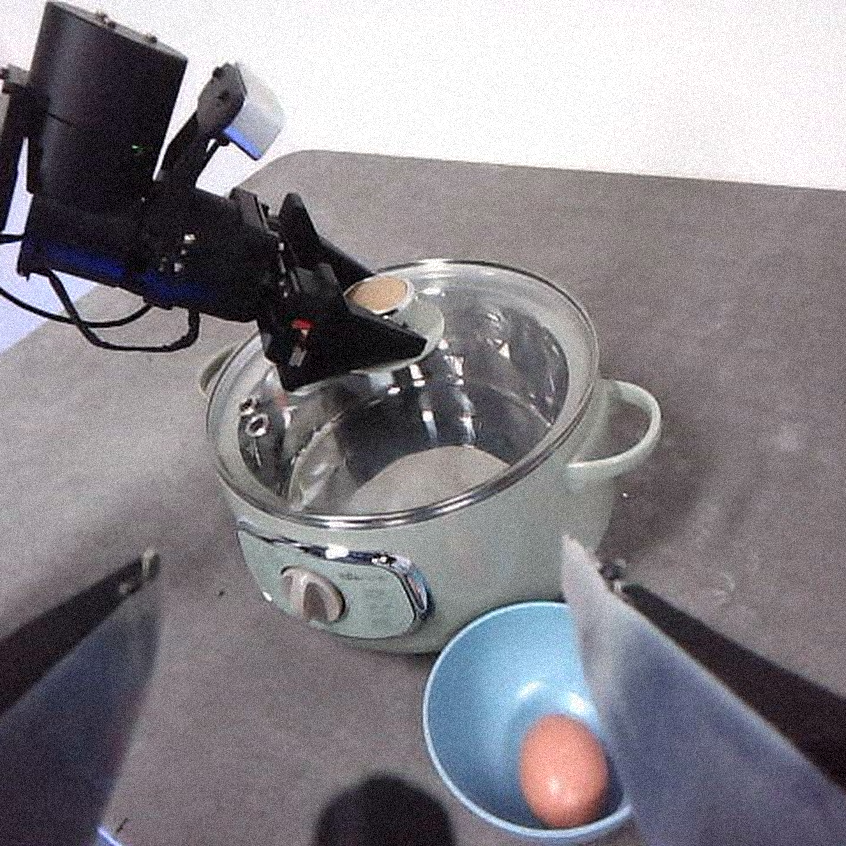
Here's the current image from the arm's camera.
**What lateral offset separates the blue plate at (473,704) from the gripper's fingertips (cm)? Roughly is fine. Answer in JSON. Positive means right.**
{"right_cm": 5}

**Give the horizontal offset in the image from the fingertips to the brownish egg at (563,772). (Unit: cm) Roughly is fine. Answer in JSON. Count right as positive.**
{"right_cm": 9}

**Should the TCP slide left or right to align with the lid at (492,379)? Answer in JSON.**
{"value": "right"}

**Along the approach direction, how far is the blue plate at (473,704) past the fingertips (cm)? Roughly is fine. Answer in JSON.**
{"value_cm": 23}

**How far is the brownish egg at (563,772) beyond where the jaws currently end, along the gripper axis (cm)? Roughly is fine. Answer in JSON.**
{"value_cm": 18}

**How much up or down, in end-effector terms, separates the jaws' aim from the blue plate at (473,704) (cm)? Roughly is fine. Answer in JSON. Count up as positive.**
{"up_cm": -22}

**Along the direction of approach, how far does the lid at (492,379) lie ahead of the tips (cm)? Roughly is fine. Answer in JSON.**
{"value_cm": 39}

